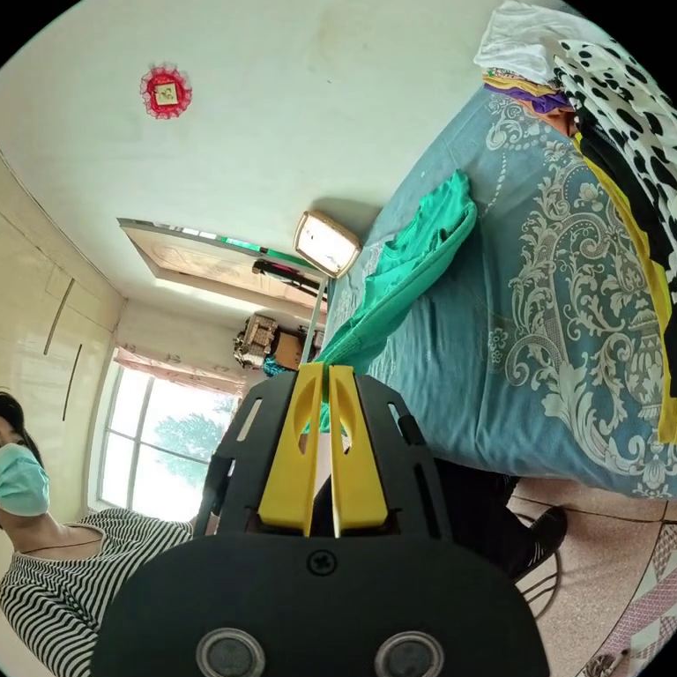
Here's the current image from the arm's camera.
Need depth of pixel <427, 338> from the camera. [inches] About 21.7in.
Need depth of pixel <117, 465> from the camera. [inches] About 106.9in.
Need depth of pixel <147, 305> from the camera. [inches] About 127.8in.
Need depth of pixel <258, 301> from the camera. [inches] About 105.8in.
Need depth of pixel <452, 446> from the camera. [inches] About 14.7in.
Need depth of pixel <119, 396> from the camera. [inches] About 119.3in.
